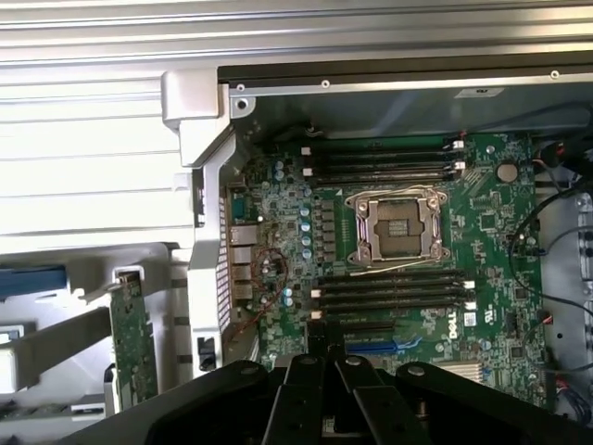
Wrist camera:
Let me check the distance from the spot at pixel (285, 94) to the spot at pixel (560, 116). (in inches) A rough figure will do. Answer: 10 in
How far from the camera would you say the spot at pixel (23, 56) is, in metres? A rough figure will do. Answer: 0.38 m
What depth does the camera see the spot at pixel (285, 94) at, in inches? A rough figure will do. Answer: 8 in
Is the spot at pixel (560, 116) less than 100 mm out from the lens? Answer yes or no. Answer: No
